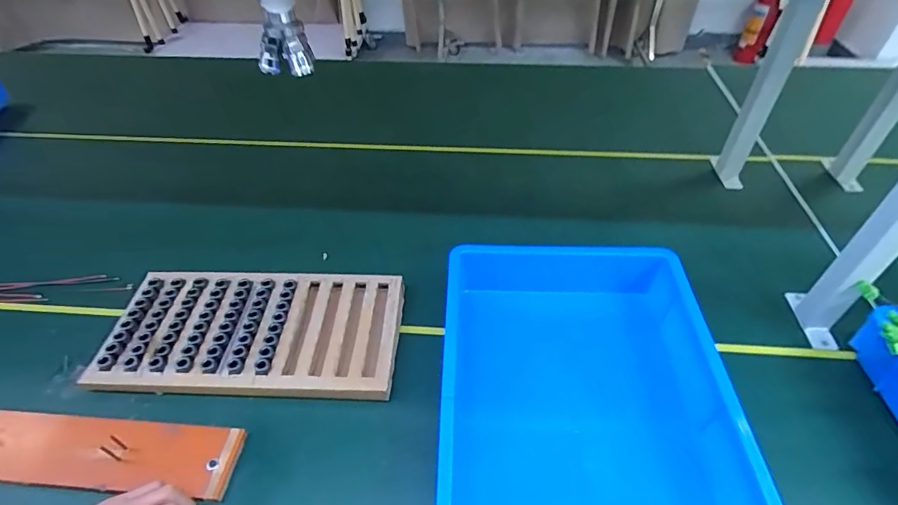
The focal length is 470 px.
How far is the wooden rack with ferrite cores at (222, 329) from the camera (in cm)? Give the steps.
Edge pixels: (111, 331), (398, 341)
Real size ≈ 37.3 cm
Apparent size = sqrt((398 - 111)^2 + (341 - 331)^2) = 287 px
Depth = focal length * real size / apparent size = 470 * 37.3 / 287 = 61.1 cm
